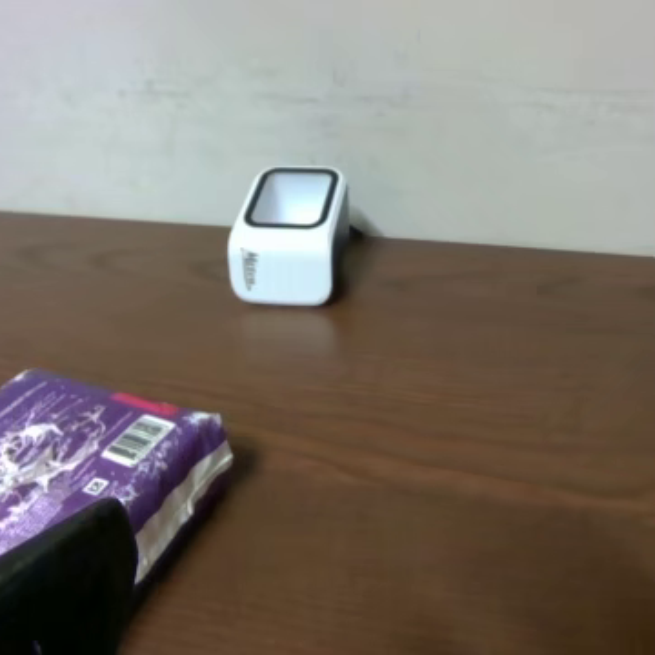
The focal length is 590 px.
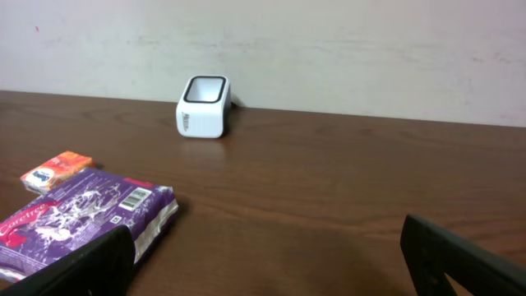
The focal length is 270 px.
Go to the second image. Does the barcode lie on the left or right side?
left
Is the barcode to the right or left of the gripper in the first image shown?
left
